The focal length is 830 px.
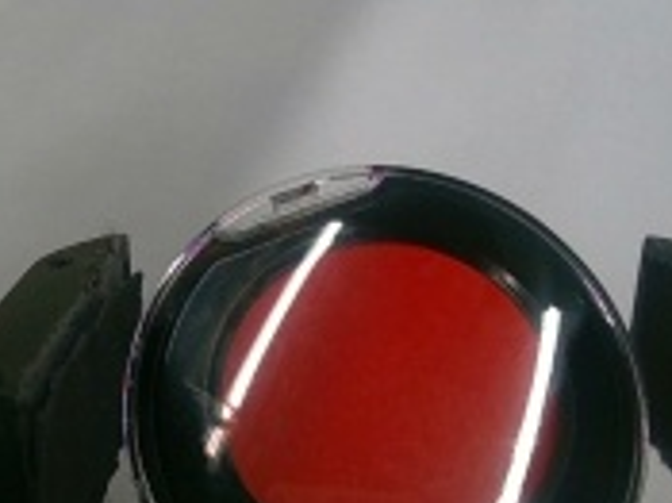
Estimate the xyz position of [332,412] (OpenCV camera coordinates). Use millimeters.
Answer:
(0, 16, 81)

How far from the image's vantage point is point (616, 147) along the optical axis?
0.613 feet

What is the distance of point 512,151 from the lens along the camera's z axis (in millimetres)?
184

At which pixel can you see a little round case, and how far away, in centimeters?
(385, 428), 8.0 centimeters

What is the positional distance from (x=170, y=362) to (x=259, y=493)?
1.6 centimetres

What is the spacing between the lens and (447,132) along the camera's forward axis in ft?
0.61

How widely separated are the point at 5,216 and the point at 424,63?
0.327 ft

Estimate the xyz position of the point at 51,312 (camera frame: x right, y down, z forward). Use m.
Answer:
(-0.027, 0.006, 0.078)

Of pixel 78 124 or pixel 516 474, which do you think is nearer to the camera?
pixel 516 474

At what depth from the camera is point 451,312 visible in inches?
3.39

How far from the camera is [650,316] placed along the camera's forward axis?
0.318 feet

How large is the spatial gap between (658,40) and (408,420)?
15.7 centimetres

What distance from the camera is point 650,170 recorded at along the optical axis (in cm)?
18.4

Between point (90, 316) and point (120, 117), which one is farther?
point (120, 117)

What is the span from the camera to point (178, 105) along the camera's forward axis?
0.18 m

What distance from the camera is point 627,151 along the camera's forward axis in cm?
18.7

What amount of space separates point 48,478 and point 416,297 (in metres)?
0.04

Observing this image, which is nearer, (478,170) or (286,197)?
(286,197)
